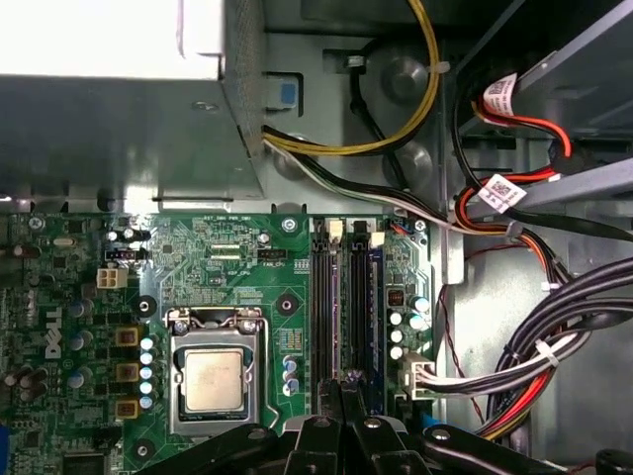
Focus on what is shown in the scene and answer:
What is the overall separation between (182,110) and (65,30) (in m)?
0.025

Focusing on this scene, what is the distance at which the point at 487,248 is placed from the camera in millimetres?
235

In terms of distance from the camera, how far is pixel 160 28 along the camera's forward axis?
0.072 meters

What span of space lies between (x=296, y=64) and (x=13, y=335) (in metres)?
0.214

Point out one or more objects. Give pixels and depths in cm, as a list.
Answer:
- processor [215,380]: 20.2 cm
- bluish strip [375,307]: 20.2 cm
- power supply [119,109]: 8.7 cm

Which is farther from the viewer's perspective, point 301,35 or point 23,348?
point 301,35

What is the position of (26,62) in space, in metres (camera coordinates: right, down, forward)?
(-0.053, -0.033, 0.071)

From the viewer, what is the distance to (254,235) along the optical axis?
0.700 ft

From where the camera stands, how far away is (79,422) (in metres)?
0.202

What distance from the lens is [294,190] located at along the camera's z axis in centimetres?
22.5

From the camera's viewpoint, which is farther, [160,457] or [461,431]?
[160,457]

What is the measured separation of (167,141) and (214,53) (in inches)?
1.78

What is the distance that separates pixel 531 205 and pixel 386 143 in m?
0.072

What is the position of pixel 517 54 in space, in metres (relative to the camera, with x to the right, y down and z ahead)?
(0.085, -0.079, 0.164)

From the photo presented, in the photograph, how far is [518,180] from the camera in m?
0.170

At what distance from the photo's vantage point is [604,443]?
0.800 feet

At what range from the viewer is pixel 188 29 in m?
0.073

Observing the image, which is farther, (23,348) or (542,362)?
(23,348)
